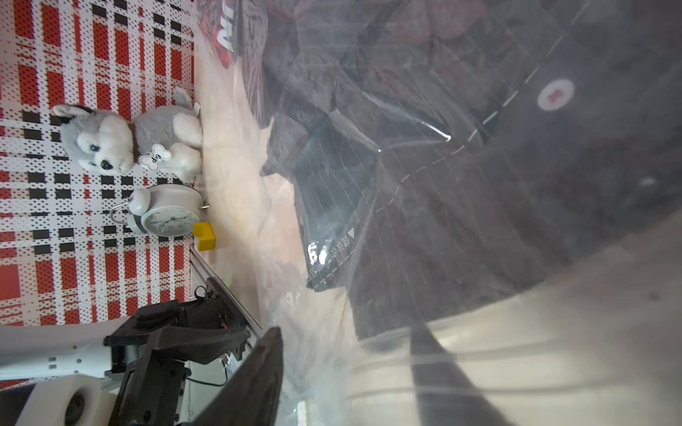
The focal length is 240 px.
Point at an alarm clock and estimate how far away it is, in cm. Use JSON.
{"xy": [164, 207], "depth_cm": 46.8}
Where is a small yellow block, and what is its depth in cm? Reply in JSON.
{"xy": [204, 240], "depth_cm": 49.4}
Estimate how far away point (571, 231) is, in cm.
10.0
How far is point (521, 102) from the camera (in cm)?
9.9
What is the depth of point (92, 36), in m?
0.511
